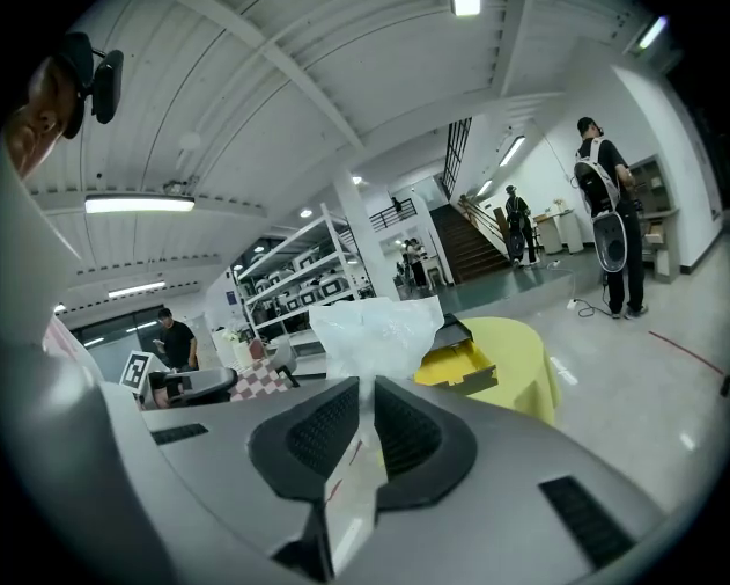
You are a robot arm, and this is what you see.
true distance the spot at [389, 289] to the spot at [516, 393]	2.0 m.
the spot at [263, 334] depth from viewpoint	5.9 m.
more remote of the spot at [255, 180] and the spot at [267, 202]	The spot at [267, 202].
